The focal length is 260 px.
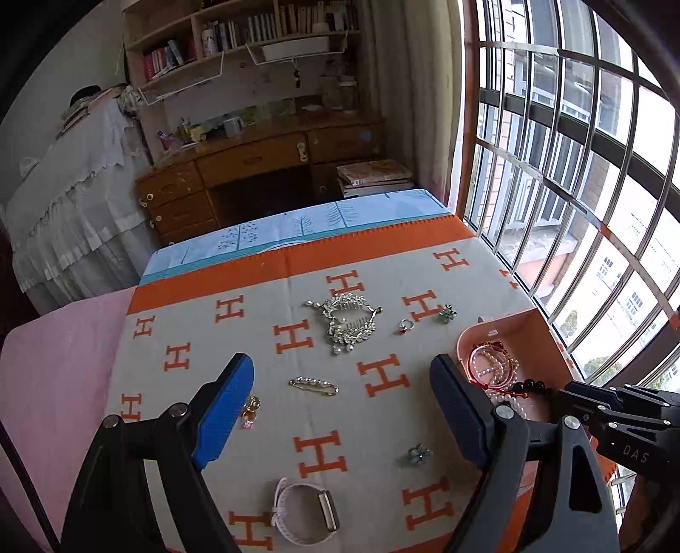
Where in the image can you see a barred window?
(574, 170)

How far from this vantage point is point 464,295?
0.34 meters

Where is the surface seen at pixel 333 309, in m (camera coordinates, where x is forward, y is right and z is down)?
(0.342, -0.007, 0.027)

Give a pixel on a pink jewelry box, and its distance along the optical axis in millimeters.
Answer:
(540, 336), 240 millimeters

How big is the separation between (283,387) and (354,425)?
0.09 meters

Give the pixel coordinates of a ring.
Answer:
(406, 326)

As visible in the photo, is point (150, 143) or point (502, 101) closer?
point (502, 101)

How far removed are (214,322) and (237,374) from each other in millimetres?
284

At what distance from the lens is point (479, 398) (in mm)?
77

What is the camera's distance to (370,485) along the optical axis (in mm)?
192

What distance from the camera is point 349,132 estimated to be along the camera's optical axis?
967mm

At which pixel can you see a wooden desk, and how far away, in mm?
[255,162], 991 mm

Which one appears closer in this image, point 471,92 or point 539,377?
point 539,377

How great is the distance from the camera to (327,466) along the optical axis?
0.21 m

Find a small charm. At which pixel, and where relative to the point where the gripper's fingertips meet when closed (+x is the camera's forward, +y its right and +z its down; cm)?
(251,409), offset (12.5, -9.6, 9.8)

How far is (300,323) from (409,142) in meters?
0.90

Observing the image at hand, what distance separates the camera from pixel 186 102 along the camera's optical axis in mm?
1053

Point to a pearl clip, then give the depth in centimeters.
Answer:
[313,386], 27.2 centimeters

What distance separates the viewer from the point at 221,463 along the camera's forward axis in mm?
212

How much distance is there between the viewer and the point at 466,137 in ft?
2.50

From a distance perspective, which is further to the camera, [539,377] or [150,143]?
[150,143]

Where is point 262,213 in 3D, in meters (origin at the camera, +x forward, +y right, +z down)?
(1.395, -0.428, -0.424)

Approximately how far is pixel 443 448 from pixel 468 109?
0.99 meters
